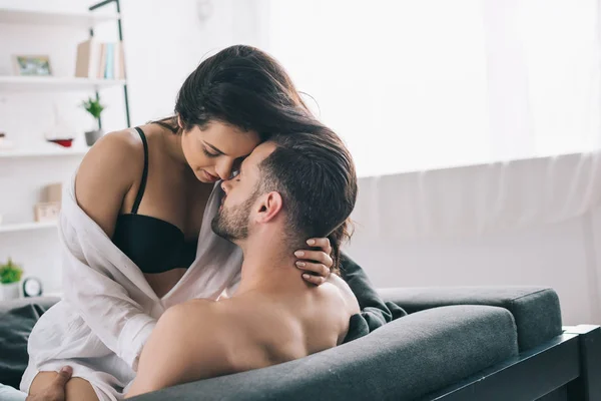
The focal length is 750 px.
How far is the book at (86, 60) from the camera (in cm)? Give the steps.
Endpoints: (90, 37), (87, 77)
Real span ~ 23.6 cm
Span in pixels = sqrt((90 - 87)**2 + (77 - 37)**2) = 40 px
Distance = focal length * real span / span in pixels = 750 * 23.6 / 40 = 442.5 cm
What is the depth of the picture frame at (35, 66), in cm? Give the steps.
Endpoints: (16, 65), (50, 65)
Real span ~ 20.4 cm
Span in pixels = 50 - 16 = 34 px
Distance = focal length * real span / span in pixels = 750 * 20.4 / 34 = 450.0 cm
